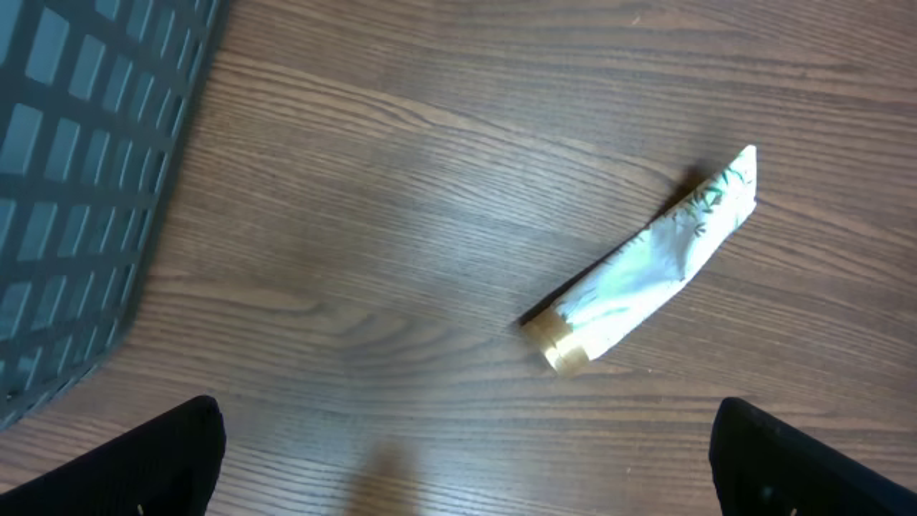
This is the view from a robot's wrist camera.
Along the gripper's pointing direction, how far is the fingertip plane from the grey plastic basket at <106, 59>?
Options: 0.15 meters | 0.69 meters | 0.07 meters | 0.32 meters

0.15 meters

Is the grey plastic basket left or right of the gripper, and by how much?
Options: right by 0.15 meters | left by 0.15 meters

left by 0.15 meters

Which way, up or down in its own camera frame, should the end effector shift to point directly at the grey plastic basket?
Options: down | up

up

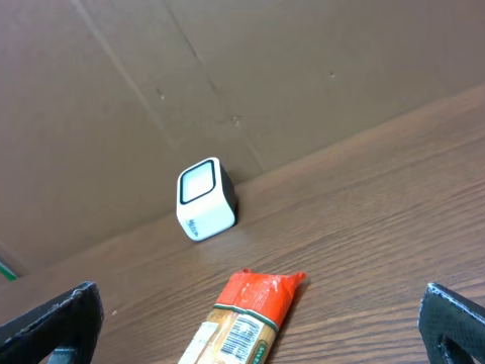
Along the gripper's pointing direction, how far is the fingertip plane from the orange-ended packet?
Options: 0.14 meters | 0.21 meters

0.14 meters

Is the orange-ended packet left or right of the gripper, and by how much?
Options: right by 0.02 meters | left by 0.02 meters

left by 0.02 meters

Which way, up or down in its own camera frame, should the end effector shift to point directly at the orange-ended packet?
Options: down | up

down

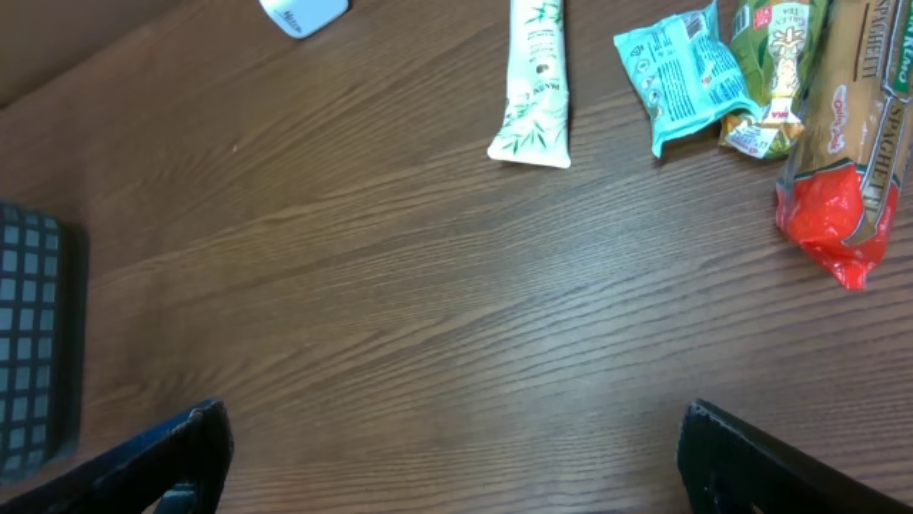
Along the gripper's pointing direction, how far is the fingertip plane from the teal packet?
Options: 0.17 meters | 0.34 meters

0.34 meters

Is the white tube at <531, 140> left or right of the gripper, and by how much?
Options: right by 0.07 meters | left by 0.07 meters

right by 0.07 meters

Which way, up or down in its own camera frame, should the end effector shift to point directly at the teal packet?
Options: down | up

up

